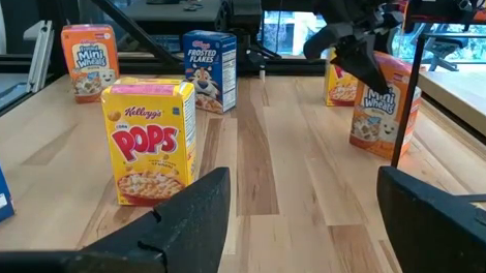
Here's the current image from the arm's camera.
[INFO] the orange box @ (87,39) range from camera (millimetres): 532
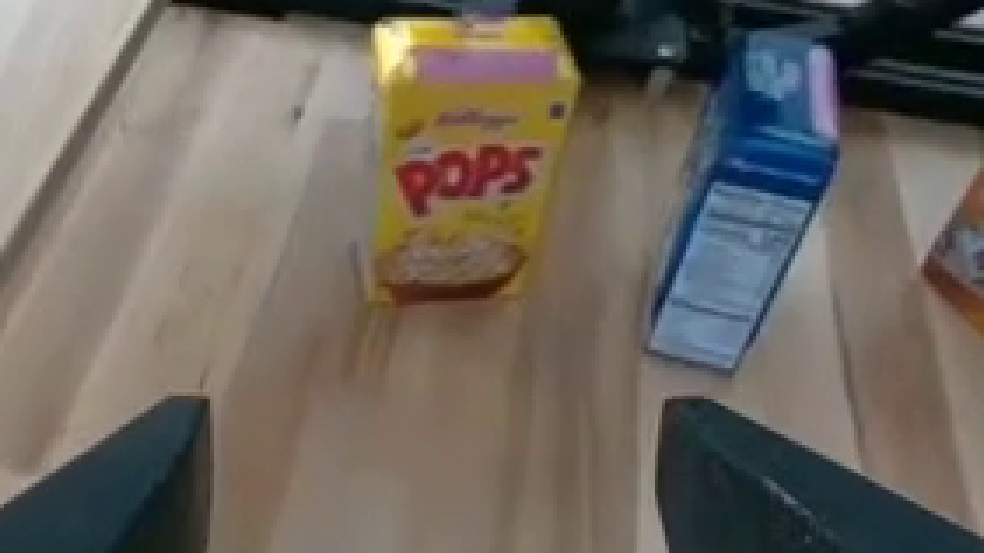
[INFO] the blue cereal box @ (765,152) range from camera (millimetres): 407
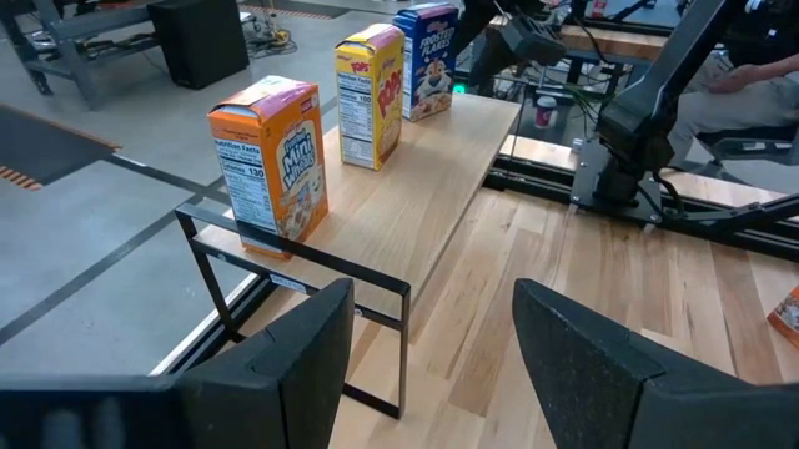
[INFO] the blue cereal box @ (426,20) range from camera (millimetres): 441
